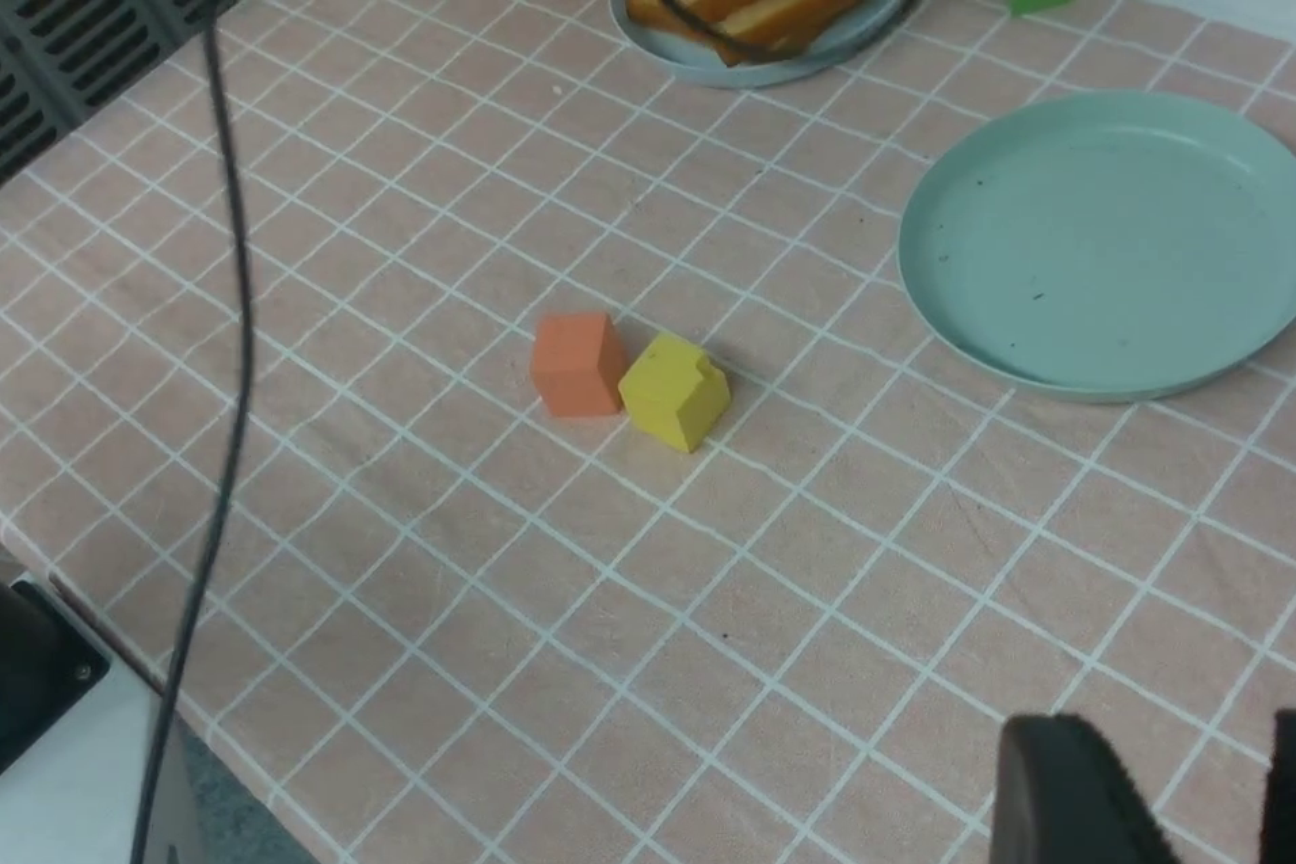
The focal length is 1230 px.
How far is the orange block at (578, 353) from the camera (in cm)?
58.0
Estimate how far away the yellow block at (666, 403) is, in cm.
57.7
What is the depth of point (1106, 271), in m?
0.576
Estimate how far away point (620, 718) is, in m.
0.512
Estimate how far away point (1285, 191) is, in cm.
56.5
